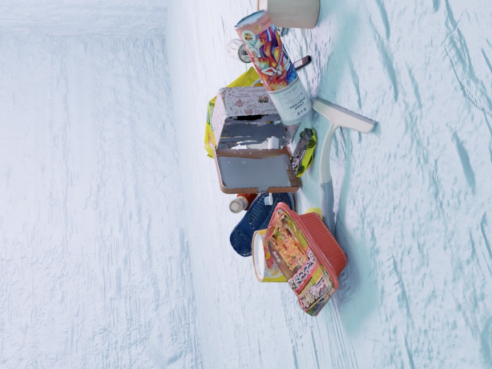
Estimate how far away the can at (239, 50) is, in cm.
146.5
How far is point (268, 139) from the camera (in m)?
1.284
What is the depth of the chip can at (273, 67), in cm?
99.2
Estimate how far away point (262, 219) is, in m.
1.207
